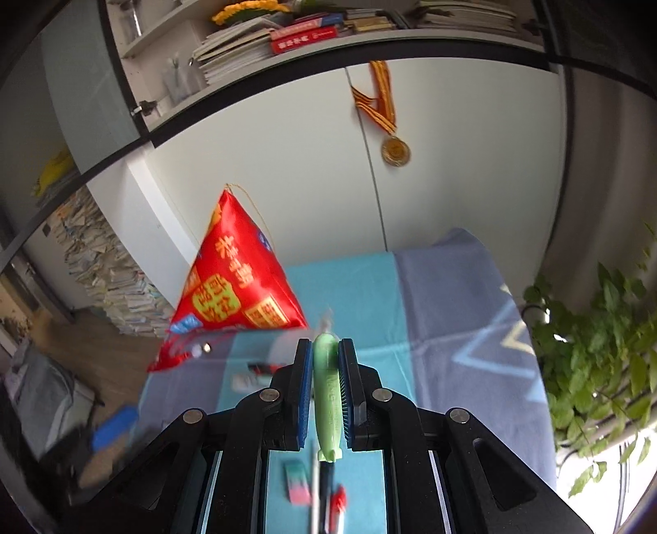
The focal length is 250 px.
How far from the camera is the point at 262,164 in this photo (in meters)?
0.510

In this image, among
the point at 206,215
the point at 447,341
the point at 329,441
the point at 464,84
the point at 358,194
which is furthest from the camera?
the point at 206,215

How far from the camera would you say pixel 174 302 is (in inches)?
31.81

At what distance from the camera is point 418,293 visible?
333 mm

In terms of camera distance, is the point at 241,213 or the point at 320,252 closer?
the point at 241,213

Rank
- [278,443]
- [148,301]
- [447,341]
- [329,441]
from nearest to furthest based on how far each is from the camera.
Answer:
[278,443]
[329,441]
[447,341]
[148,301]

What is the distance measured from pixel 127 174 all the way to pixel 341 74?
55.5 centimetres

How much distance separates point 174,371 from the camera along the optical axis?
0.347 m

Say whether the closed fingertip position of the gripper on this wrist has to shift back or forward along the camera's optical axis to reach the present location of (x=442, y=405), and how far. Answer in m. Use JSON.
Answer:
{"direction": "forward", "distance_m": 0.093}

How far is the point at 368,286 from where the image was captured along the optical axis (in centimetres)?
37.0

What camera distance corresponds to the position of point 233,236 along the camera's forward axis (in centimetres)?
29.3

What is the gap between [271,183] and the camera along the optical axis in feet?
1.787

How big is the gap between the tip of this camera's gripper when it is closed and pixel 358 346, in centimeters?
18.4

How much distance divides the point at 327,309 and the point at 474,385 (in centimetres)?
22.4

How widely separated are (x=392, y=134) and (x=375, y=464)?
0.541 meters

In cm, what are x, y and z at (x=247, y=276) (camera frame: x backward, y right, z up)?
(-30.1, -9.7, 0.5)

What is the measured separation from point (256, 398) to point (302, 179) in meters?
0.531

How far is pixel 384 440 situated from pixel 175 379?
15.31 inches

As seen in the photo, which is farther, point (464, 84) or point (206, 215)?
point (206, 215)

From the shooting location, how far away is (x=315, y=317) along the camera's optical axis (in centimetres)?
35.8

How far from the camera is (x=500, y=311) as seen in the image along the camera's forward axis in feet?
0.883

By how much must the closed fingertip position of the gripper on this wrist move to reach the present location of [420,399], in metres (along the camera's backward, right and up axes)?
(-0.106, 0.099, -0.089)

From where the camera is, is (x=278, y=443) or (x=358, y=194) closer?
(x=278, y=443)

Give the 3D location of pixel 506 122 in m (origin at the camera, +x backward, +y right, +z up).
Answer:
(-0.368, 0.396, 0.347)

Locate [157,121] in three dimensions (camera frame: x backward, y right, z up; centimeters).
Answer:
(-43.9, -42.6, 40.1)

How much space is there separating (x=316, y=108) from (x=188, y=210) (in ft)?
1.414

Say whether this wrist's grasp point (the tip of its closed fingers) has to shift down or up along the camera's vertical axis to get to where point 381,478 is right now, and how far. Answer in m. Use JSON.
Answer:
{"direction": "down", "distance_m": 0.156}
